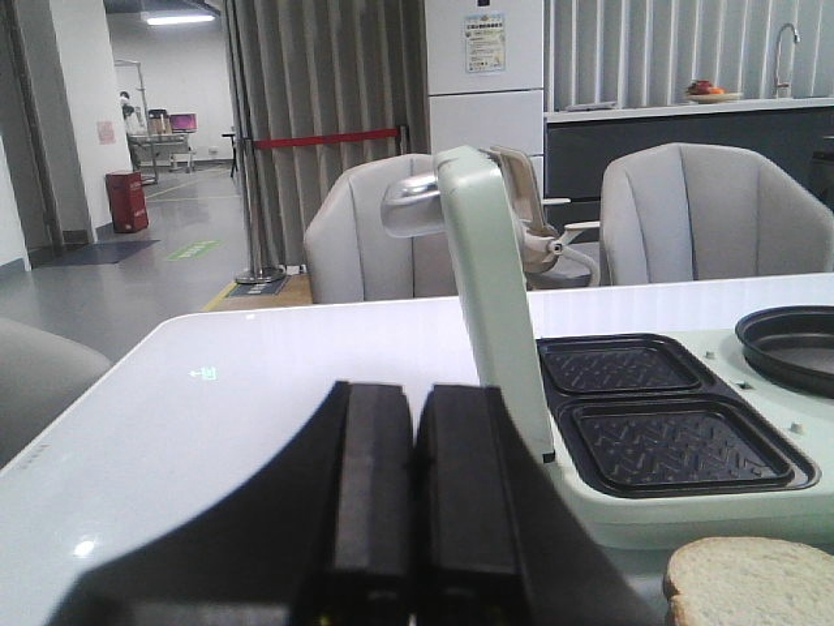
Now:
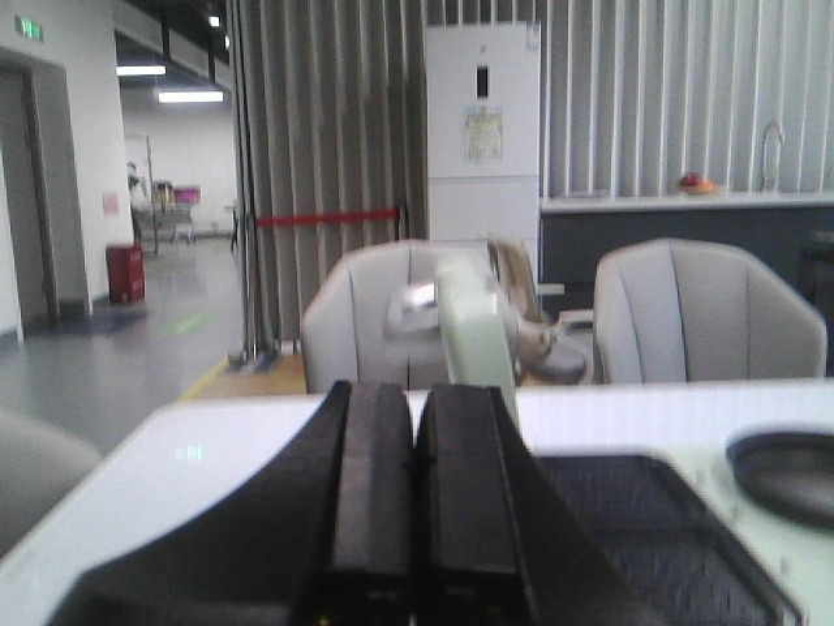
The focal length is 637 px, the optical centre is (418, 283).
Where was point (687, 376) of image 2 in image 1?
[694, 275]
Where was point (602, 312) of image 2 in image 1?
[609, 216]
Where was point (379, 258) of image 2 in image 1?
[381, 171]
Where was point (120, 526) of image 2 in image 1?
[132, 420]
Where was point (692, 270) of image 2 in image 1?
[702, 172]
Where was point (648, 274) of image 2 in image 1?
[656, 177]
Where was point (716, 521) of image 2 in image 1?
[724, 391]
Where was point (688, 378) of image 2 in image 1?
[695, 277]
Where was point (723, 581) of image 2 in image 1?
[732, 443]
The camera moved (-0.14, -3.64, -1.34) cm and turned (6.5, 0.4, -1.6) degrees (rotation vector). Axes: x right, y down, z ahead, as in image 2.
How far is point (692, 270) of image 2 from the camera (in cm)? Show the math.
Same point in image 1: (702, 172)
Lens distortion: small
With the camera's turn undone = (702, 172) rotated by (-6.5, -0.4, 1.6) degrees = (695, 253)
Parallax in y = 253 - 270 = -17 px
Pixels from centre = 253 - 283 = -30 px
Depth = (focal length * move down - pixels from centre * move ahead) / parallax = (637 * (-3.64) - (-30) * (-1.34)) / (-17) = (-2318.68 - 40.2) / (-17) = -2358.88 / (-17) = 138.8 cm
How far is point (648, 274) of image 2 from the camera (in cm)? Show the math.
Same point in image 1: (656, 177)
Lens distortion: small
With the camera's turn undone = (656, 177) rotated by (-6.5, -0.4, 1.6) degrees = (650, 257)
Parallax in y = 257 - 274 = -17 px
Pixels from centre = 257 - 283 = -26 px
Depth = (focal length * move down - pixels from centre * move ahead) / parallax = (637 * (-3.64) - (-26) * (-1.34)) / (-17) = (-2318.68 - 34.84) / (-17) = -2353.52 / (-17) = 138.4 cm
